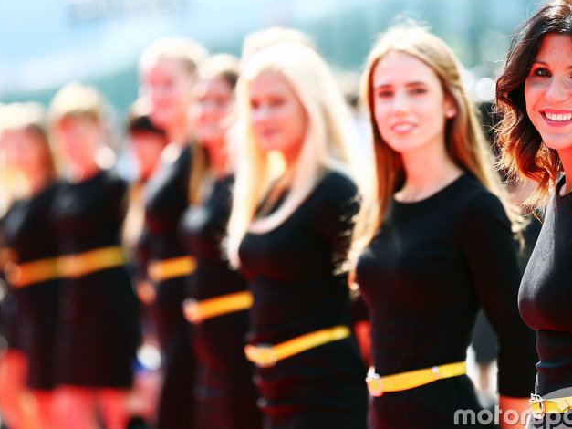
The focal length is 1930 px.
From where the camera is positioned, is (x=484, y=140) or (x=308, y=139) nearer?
(x=484, y=140)

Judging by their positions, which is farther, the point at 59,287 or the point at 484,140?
the point at 59,287

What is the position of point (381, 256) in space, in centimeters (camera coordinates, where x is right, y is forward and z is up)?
(29, 593, -13)

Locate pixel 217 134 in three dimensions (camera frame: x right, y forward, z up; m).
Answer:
(-0.33, 9.38, 0.39)

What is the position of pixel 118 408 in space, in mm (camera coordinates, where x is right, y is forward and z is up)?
(-1005, 11557, -1161)

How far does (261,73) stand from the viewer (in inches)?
302

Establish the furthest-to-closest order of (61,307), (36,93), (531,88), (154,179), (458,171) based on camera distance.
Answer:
1. (36,93)
2. (61,307)
3. (154,179)
4. (458,171)
5. (531,88)

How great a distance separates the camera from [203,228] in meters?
8.74

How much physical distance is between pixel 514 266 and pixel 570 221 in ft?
4.04

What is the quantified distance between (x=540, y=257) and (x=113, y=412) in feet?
23.8

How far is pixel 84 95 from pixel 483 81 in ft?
14.0

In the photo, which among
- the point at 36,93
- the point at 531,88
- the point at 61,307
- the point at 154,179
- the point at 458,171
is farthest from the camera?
the point at 36,93

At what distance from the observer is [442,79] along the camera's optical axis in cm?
629

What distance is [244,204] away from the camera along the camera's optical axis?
793cm

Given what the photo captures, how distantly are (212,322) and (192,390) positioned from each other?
103 centimetres

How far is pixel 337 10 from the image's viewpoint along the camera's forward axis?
2223 centimetres

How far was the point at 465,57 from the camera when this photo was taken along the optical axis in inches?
644

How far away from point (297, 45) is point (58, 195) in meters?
4.69

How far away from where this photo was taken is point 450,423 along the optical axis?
5635 millimetres

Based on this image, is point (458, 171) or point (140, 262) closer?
point (458, 171)

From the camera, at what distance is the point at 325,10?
22.5 m

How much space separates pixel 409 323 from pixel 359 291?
50 cm

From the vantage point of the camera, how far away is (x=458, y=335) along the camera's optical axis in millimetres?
5783
